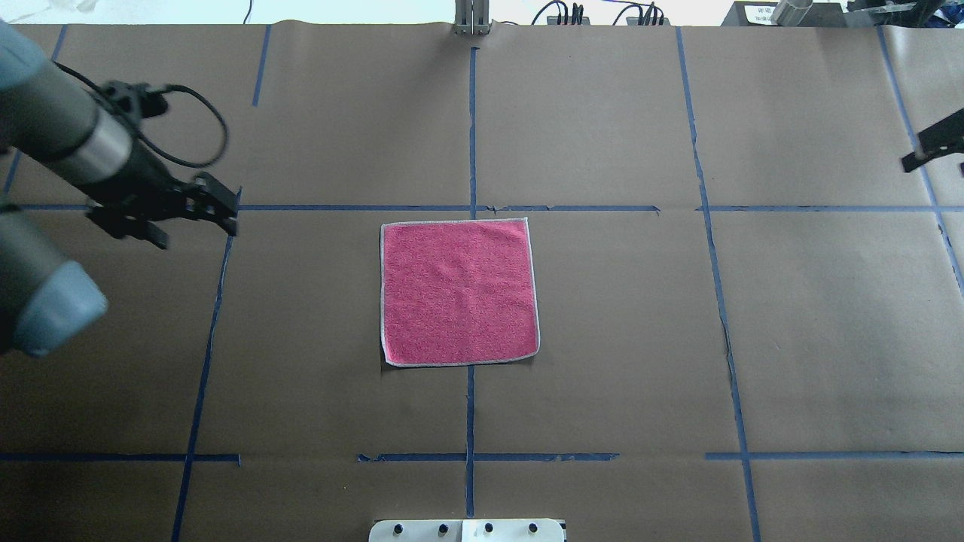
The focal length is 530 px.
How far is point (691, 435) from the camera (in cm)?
76.8
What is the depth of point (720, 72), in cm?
99.7
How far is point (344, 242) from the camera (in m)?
0.87
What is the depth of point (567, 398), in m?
0.79
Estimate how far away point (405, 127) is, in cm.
95.3
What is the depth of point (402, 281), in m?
0.85
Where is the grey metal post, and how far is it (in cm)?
(472, 17), 99.1 cm
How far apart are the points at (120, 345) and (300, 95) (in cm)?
51.8
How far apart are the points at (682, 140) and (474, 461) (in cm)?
65.7
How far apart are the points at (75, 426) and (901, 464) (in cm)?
119.5
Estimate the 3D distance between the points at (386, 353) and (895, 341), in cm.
79.0
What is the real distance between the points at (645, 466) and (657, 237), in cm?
36.5
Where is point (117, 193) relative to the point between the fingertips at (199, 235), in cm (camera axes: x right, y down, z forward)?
0.2, -3.3, -15.3
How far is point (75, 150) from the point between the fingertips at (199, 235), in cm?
21.7
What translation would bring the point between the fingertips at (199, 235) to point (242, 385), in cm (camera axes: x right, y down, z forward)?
0.4, 21.6, 11.4
